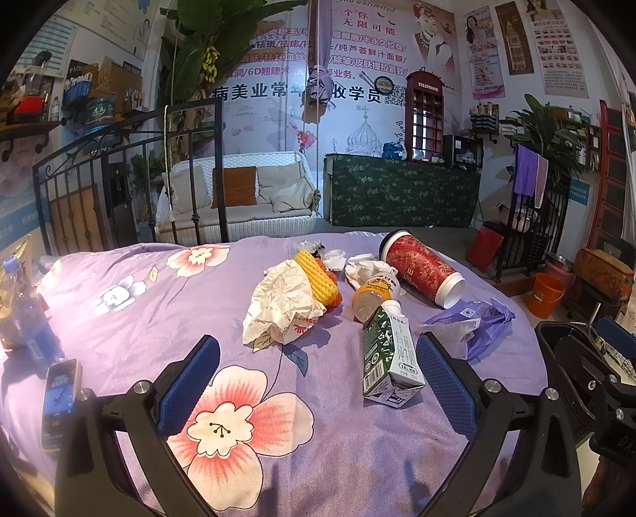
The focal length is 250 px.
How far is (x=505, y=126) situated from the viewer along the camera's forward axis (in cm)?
180.7

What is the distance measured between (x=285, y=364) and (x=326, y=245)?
380mm

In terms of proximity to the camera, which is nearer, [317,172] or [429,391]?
[429,391]

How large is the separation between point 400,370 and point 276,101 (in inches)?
117.78

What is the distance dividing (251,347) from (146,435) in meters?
0.276

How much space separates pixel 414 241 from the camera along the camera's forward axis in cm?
44.3

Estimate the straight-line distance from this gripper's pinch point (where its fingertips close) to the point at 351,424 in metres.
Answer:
0.149

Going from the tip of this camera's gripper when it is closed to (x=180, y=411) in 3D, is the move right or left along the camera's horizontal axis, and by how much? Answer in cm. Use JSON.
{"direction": "left", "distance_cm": 5.0}

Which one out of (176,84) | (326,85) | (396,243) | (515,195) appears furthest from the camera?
(326,85)

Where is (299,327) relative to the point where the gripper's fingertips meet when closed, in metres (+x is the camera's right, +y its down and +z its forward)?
(-0.025, 0.042, 0.174)

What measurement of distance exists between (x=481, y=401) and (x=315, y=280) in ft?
0.951

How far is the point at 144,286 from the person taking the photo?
45.5 cm

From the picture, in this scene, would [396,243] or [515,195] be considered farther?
[515,195]

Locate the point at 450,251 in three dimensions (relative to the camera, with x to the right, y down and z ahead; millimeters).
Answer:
(1205, -144, 2025)

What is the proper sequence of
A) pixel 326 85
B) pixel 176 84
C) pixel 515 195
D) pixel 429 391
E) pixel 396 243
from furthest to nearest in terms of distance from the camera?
pixel 326 85
pixel 176 84
pixel 515 195
pixel 396 243
pixel 429 391

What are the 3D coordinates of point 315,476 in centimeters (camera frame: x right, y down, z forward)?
(-0.4, 18.4, 15.6)

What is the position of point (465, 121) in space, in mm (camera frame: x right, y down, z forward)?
(2073, -2077, 2552)

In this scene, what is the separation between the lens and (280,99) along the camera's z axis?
2330 millimetres

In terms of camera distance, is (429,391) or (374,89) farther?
(374,89)

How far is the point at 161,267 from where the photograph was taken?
53.0cm

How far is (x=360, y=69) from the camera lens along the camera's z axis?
7.353ft

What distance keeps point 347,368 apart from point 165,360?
24.7 centimetres

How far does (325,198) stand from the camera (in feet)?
9.114

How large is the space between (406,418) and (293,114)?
9.768 ft

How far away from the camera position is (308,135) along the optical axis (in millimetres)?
2574

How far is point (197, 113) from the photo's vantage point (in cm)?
191.7

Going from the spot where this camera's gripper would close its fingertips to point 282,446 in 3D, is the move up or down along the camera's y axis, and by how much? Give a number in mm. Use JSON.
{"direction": "down", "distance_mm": 134}
